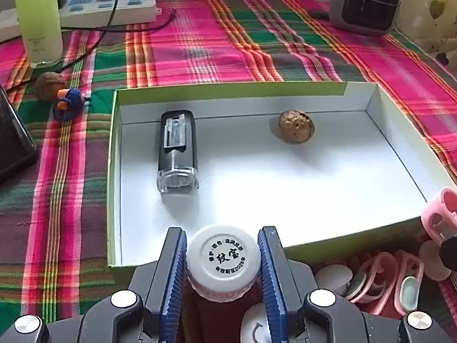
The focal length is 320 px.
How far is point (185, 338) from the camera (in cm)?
15.3
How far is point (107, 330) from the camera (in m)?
0.065
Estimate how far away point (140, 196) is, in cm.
21.3
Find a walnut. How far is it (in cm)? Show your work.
Pixel: (295, 125)
Edge pixels: (278, 126), (314, 126)
Size in pixels = 314 − 278 = 36 px
Actual size ≈ 2.8 cm
Depth = focal length × actual size / size in pixels = 320 × 2.8 / 36 = 24.9 cm
